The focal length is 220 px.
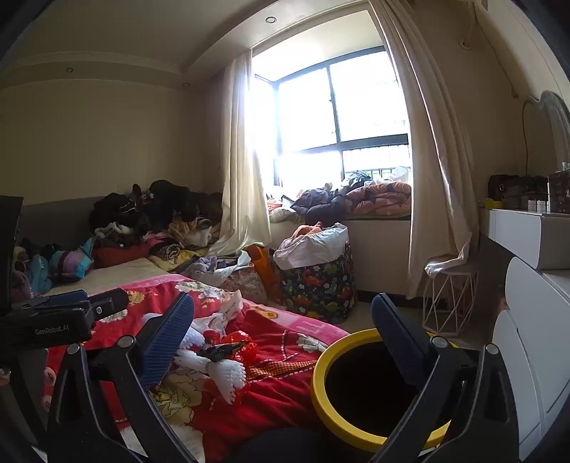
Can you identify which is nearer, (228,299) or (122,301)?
(122,301)

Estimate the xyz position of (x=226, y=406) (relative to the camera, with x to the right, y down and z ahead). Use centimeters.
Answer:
(-8.1, 24.1, 22.8)

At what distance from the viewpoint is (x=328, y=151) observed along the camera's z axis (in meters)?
2.361

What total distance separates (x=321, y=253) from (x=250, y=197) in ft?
3.296

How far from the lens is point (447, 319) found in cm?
90.0

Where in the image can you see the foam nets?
[224,374]

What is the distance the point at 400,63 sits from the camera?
976 millimetres

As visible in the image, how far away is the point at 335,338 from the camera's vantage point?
0.437 m

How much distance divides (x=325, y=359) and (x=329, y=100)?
8.847 ft

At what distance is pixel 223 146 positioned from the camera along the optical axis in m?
2.030

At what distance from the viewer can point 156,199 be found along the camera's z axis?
1.702 metres

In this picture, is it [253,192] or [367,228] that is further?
[253,192]

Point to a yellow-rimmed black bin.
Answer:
(356,392)

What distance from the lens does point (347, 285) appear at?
1.358 meters

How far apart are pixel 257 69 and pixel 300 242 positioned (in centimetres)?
248.8

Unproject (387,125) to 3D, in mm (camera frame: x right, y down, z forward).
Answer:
(1076, -1127, 1893)

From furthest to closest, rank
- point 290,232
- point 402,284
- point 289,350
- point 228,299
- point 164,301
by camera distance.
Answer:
point 290,232, point 402,284, point 164,301, point 228,299, point 289,350

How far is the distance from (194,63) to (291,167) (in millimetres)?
1918

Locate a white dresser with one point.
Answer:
[534,321]

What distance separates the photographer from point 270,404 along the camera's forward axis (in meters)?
0.249
